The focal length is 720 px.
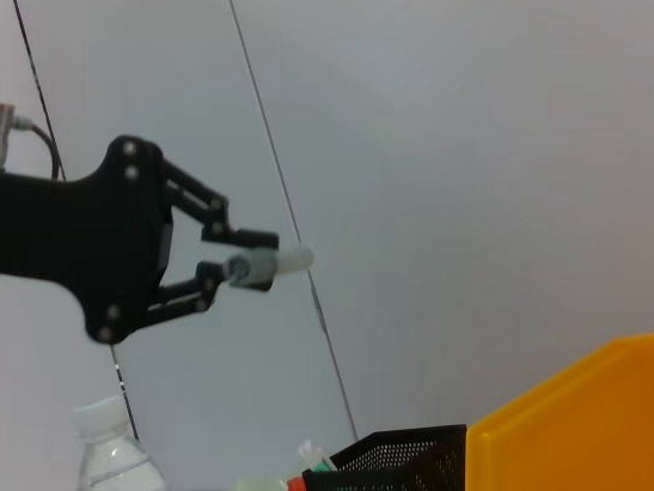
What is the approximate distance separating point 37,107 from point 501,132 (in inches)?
27.50

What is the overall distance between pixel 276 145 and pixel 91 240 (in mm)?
448

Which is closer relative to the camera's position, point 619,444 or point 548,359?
point 619,444

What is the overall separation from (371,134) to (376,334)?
18.8cm

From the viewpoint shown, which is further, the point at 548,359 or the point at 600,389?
the point at 548,359

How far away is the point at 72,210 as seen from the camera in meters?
0.30

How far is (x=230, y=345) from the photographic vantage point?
834 mm

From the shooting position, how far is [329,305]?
722mm

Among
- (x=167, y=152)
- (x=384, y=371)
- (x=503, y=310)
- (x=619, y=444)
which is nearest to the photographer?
(x=619, y=444)

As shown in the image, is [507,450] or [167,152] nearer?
[507,450]

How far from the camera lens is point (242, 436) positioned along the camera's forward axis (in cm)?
84.5

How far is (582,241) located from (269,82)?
349 mm

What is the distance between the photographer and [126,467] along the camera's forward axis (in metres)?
0.46

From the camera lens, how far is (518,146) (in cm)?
56.6

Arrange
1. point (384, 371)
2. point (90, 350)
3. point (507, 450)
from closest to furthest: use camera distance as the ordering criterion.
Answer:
point (507, 450) → point (384, 371) → point (90, 350)

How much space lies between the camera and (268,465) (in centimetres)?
82.1

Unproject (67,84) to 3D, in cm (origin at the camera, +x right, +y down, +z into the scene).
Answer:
(-34.4, -21.4, 97.1)

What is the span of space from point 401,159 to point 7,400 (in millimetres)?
583

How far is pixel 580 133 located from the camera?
533 mm

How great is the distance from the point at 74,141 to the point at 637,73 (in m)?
0.73

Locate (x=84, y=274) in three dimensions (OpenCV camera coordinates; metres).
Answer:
(-0.102, 0.012, 0.305)

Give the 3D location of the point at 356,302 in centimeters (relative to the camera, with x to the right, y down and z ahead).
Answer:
(2.9, 5.5, 69.7)

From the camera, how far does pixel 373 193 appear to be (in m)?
0.66
